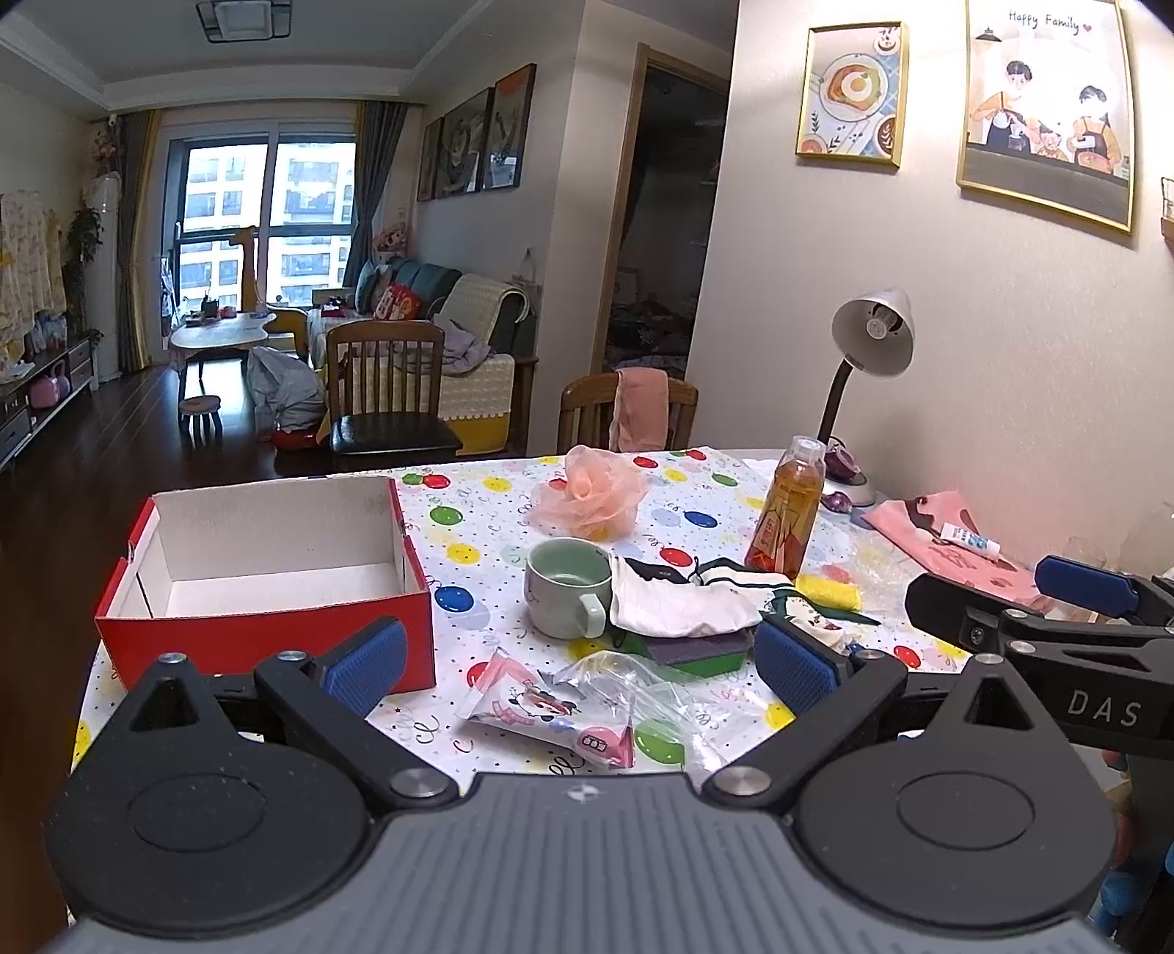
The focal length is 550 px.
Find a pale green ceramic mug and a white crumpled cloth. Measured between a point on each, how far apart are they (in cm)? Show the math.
Pale green ceramic mug: pixel (569, 595), depth ≈ 47.9 cm
White crumpled cloth: pixel (676, 606), depth ≈ 51.9 cm
Gap across the image ≈ 10.4 cm
Depth gap = 51.9 − 47.9 = 4.0 cm
Straight-line distance = √(gap across the image² + depth gap²) = √(10.4² + 4.0²) = 11.1 cm
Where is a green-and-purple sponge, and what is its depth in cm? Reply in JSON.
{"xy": [698, 650], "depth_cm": 47.7}
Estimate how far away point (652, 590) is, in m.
0.531
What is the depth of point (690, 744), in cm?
37.9
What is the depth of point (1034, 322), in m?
0.689
